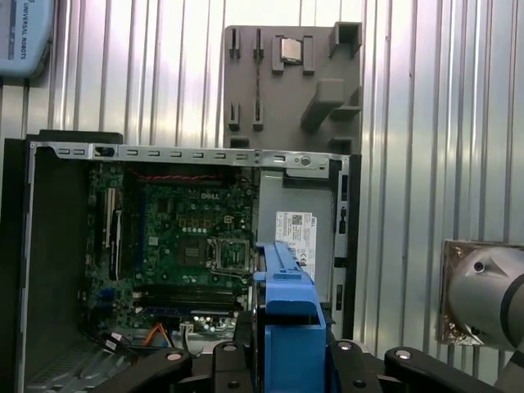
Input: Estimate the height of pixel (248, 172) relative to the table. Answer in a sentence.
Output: Measured up from the table, pixel (248, 172) is at 6.4 cm.
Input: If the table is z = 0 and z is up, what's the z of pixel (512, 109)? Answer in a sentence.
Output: Pixel (512, 109) is 0.0 cm above the table.
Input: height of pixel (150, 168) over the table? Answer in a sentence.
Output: Measured up from the table, pixel (150, 168) is at 16.1 cm.
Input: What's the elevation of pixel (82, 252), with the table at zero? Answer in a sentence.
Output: Relative to the table, the height of pixel (82, 252) is 3.2 cm.
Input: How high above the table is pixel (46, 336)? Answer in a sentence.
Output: Measured up from the table, pixel (46, 336) is at 12.3 cm.
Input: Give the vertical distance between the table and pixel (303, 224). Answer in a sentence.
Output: Relative to the table, the height of pixel (303, 224) is 16.0 cm.
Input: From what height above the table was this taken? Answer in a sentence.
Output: The lens's height over the table is 50.1 cm.
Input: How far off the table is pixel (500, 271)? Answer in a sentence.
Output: Pixel (500, 271) is 6.8 cm above the table.
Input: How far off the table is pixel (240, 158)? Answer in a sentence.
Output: Pixel (240, 158) is 17.3 cm above the table.
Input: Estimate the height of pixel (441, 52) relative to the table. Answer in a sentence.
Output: Measured up from the table, pixel (441, 52) is at 0.0 cm.
